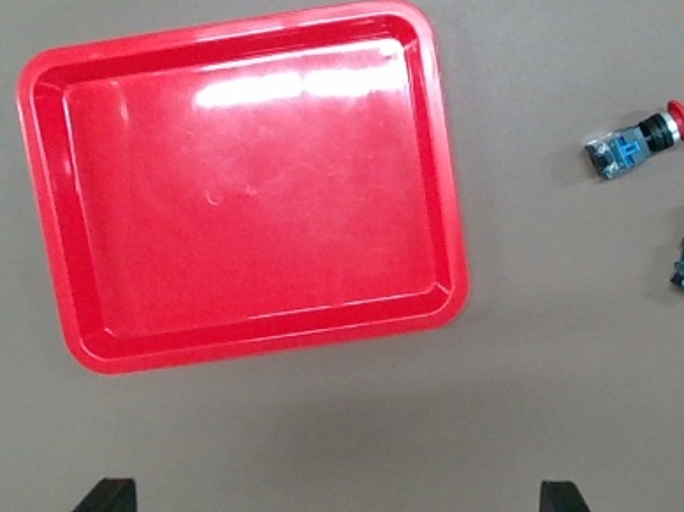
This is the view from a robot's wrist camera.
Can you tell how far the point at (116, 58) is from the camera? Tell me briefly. Its depth is about 543 millimeters.
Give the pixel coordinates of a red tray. (247, 187)
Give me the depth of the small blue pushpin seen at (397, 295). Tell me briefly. This image doesn't seem to have a small blue pushpin in it.
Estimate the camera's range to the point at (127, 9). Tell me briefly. Depth: 559 millimeters.
